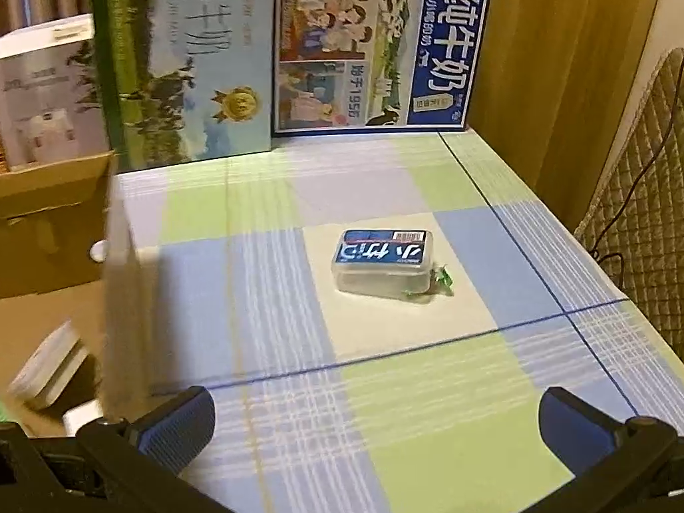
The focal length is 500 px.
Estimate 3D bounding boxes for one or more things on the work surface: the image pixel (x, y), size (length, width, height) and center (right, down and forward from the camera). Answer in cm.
1. small clear plastic box: [389, 263], [8.4, 4.2, 4.6], [3.6, 0.9, 43.9] cm

